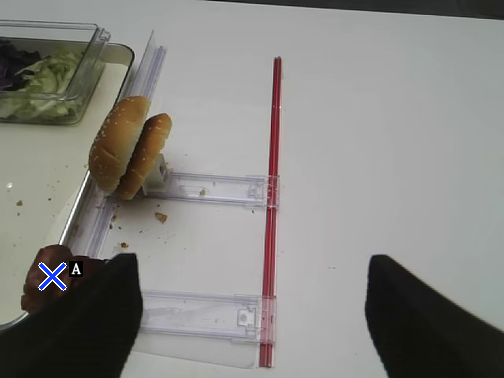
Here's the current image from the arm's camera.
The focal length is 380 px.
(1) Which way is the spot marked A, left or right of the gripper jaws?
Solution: Left
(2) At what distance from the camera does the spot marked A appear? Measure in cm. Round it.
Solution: ~27 cm
